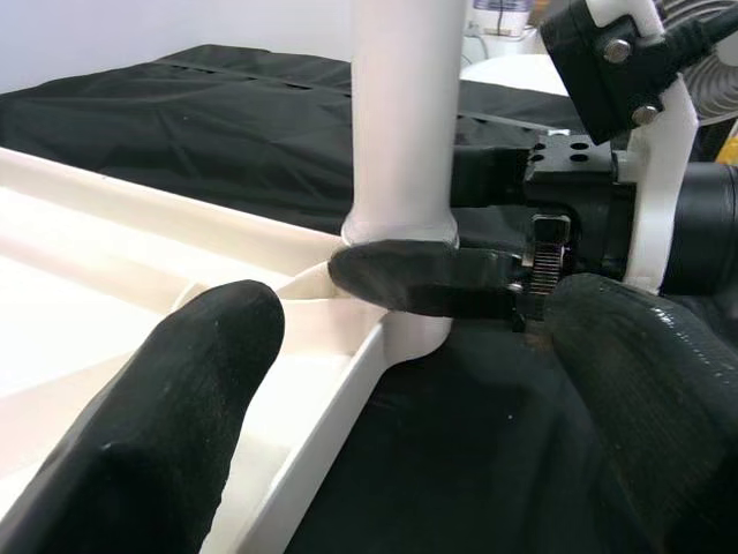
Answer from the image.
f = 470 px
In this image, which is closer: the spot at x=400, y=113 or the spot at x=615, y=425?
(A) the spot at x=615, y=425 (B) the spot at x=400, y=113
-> (A) the spot at x=615, y=425
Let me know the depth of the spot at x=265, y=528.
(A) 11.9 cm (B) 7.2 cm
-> (A) 11.9 cm
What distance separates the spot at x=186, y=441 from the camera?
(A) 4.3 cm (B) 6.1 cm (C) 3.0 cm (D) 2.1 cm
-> (B) 6.1 cm
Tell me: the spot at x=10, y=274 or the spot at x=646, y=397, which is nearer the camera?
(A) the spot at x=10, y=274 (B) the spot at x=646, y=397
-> (B) the spot at x=646, y=397
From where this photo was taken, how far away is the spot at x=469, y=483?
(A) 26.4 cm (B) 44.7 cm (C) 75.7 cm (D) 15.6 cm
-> (D) 15.6 cm
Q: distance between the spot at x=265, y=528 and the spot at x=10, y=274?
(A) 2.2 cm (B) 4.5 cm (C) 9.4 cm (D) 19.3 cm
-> (D) 19.3 cm
